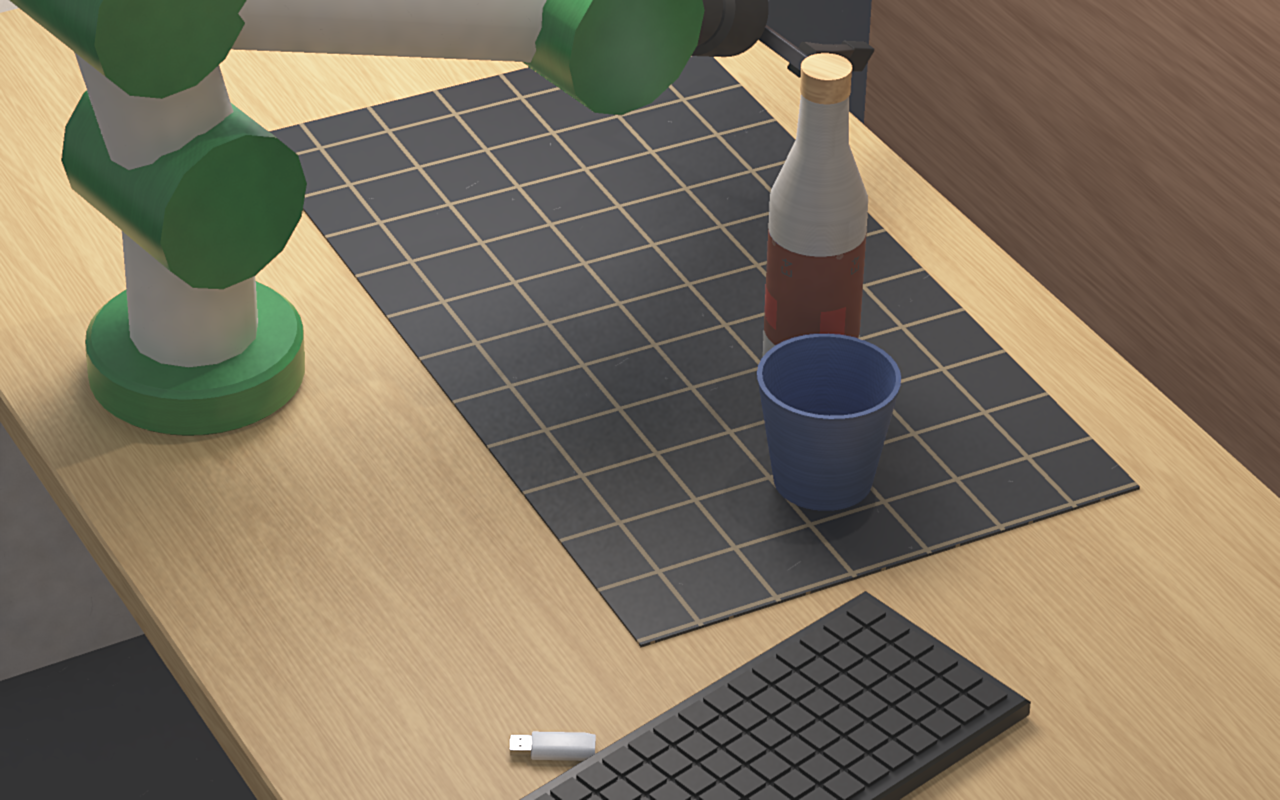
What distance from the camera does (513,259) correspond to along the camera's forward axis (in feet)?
7.837

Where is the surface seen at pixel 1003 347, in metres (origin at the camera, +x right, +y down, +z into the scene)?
(0.233, -0.034, 2.322)

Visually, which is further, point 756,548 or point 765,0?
point 765,0

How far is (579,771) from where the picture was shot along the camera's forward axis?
197.3 centimetres

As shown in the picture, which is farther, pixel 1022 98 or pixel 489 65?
pixel 1022 98

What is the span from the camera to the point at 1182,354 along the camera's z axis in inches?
110.51

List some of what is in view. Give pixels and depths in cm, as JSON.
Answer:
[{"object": "USB stick", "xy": [554, 746], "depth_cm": 199.5}, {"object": "bottle", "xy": [817, 216], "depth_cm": 217.8}]

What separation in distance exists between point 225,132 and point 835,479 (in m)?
0.416

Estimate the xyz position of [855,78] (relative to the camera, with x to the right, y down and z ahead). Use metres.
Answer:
(0.225, -0.335, 3.769)

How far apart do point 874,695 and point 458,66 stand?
739mm

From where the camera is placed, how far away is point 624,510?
217.6cm

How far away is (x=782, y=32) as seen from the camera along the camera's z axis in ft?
12.602

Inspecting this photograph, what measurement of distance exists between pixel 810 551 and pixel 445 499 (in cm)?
22.4

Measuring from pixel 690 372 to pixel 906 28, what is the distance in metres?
0.833

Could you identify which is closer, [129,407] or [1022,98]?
[129,407]

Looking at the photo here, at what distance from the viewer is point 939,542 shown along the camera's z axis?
215.7 cm

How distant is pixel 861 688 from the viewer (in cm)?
202.7

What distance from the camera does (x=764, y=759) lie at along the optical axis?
1979 mm
